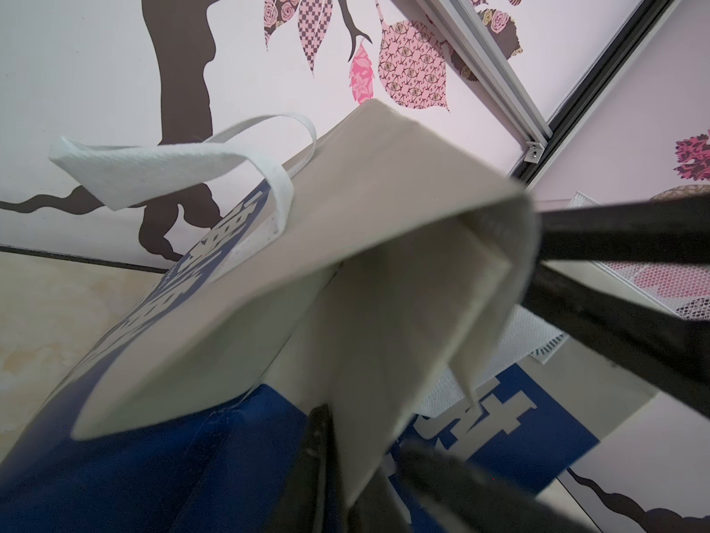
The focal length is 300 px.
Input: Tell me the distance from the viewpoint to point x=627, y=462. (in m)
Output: 0.511m
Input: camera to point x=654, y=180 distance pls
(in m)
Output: 0.539m
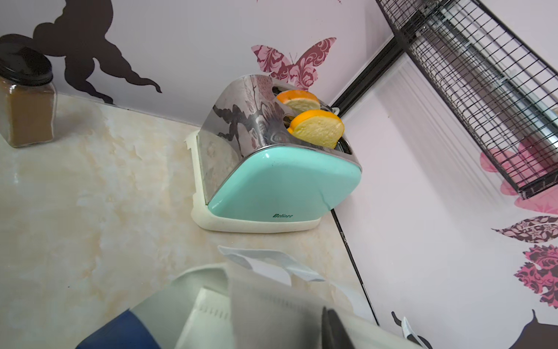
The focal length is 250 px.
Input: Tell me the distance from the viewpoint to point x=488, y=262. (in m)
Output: 0.407m
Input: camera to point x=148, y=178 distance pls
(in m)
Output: 0.397m
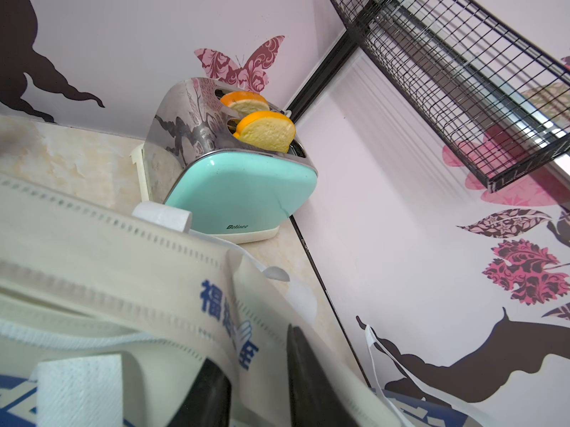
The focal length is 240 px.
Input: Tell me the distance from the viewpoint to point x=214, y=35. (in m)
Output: 0.395m
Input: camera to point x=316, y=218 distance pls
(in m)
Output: 0.610m
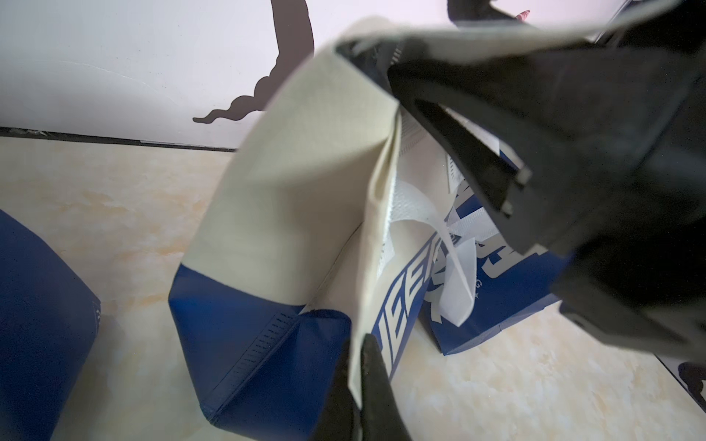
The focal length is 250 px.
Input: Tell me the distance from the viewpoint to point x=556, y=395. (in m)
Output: 0.307m
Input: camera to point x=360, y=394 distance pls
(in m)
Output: 0.067m
